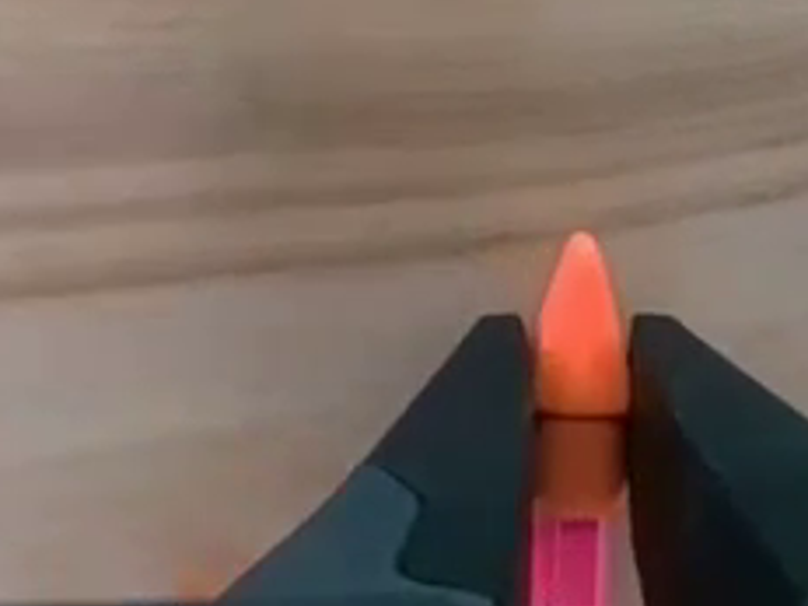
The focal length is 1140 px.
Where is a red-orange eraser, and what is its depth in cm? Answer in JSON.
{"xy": [578, 324], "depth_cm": 10.1}
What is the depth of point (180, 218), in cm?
10.2
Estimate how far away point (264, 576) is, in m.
0.062
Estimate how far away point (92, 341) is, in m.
0.102
